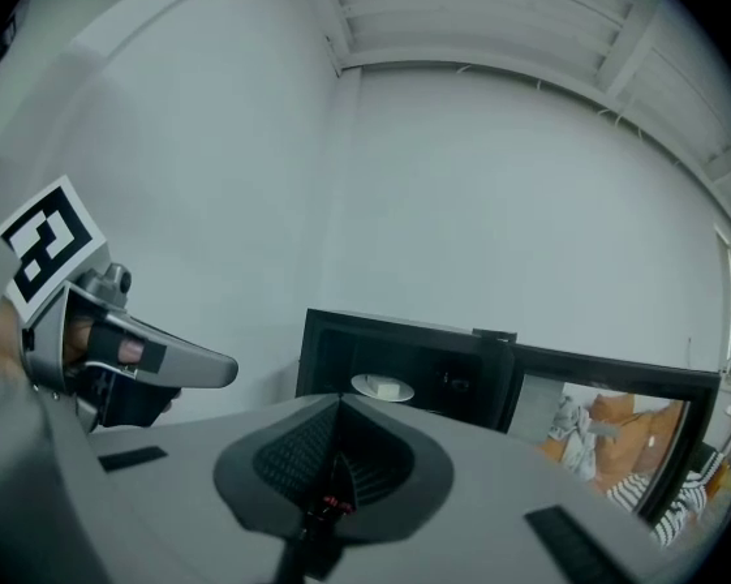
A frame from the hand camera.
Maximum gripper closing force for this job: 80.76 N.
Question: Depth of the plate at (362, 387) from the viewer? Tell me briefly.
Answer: I'd estimate 42.4 centimeters.

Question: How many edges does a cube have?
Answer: Twelve edges

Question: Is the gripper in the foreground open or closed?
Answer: It looks closed

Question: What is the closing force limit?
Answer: 80.76 N

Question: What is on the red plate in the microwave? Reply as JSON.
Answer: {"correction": "the plate is white, not red", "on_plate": "a pale block-like item"}

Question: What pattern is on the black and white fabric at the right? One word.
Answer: Striped

